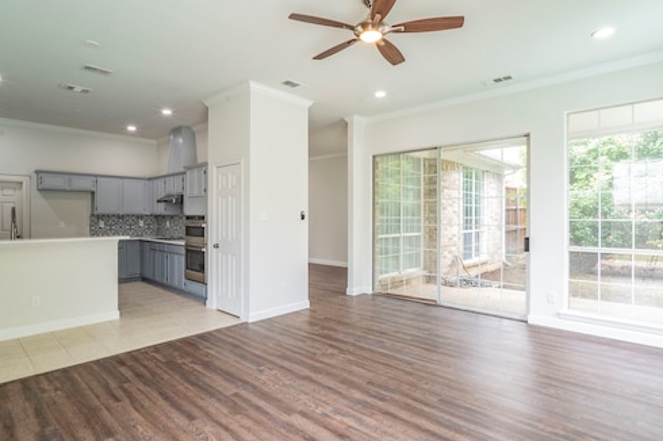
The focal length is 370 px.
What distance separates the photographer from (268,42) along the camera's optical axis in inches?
139

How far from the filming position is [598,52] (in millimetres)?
4090

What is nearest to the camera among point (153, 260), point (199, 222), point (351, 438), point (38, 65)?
point (351, 438)

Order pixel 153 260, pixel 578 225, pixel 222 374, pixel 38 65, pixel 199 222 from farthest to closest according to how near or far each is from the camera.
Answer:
pixel 153 260
pixel 199 222
pixel 578 225
pixel 38 65
pixel 222 374

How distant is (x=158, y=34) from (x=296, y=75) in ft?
5.33

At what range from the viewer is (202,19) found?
306 centimetres

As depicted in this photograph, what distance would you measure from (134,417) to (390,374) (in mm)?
2055

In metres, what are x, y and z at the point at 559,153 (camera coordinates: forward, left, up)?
(4.77, -2.74, 0.82)

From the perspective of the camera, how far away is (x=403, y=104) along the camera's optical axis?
5.79 metres

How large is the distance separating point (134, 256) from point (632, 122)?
26.8 ft

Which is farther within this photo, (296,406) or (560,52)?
(560,52)

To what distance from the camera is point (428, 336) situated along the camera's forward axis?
4.37 m

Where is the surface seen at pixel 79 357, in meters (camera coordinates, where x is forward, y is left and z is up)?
(3.36, 2.47, -1.34)

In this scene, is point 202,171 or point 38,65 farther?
point 202,171

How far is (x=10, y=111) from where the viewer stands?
5550mm

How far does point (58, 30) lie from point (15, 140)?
173 inches

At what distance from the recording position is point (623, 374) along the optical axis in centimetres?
351

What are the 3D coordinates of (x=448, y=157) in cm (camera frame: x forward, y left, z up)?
(583, -176, 97)

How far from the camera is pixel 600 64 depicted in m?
4.41

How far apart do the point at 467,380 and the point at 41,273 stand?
4637 millimetres

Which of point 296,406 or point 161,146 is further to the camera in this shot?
point 161,146

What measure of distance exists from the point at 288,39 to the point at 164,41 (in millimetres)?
1224

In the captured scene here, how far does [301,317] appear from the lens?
5.01 metres
